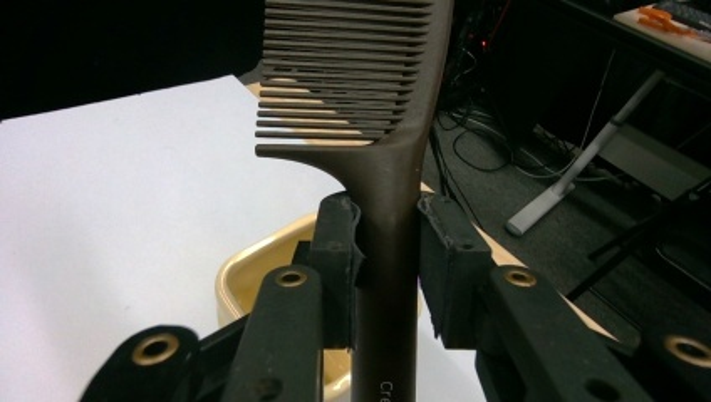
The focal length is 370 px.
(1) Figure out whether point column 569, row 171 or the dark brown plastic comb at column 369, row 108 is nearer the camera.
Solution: The dark brown plastic comb at column 369, row 108
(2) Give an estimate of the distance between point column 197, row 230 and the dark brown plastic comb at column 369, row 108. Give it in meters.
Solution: 0.26m
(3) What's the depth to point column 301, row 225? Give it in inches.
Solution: 8in
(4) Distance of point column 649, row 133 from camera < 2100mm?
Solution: Yes
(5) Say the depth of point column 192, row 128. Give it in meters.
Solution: 0.40m
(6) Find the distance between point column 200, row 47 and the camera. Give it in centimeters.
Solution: 105cm
